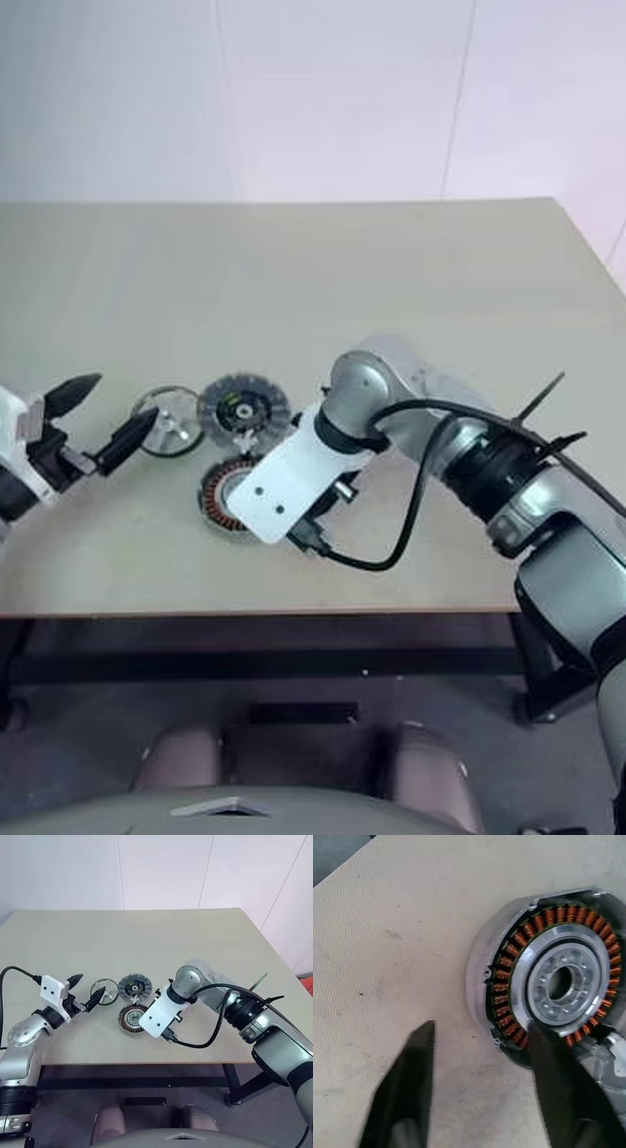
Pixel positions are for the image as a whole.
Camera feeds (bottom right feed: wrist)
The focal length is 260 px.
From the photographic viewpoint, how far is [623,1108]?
12.5 centimetres

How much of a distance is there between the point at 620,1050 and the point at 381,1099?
11.6 centimetres

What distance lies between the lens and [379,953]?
0.119 m

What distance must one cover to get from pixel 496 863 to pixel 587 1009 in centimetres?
8.9

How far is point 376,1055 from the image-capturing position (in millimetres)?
128

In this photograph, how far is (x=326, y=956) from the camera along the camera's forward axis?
0.364 ft

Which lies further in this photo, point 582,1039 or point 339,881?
point 582,1039

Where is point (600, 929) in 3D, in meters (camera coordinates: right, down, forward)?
(0.065, -0.031, 0.133)

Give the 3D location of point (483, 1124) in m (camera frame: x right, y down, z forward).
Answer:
(0.009, 0.085, 0.165)

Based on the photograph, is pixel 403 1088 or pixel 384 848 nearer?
pixel 403 1088

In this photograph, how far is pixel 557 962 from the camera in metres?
0.126

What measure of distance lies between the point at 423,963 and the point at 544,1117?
8.4 cm

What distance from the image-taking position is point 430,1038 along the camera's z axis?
87mm

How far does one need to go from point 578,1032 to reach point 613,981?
0.111ft

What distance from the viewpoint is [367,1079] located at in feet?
0.424

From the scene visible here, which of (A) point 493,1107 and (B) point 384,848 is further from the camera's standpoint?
(A) point 493,1107

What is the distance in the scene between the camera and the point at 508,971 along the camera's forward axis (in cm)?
12.0
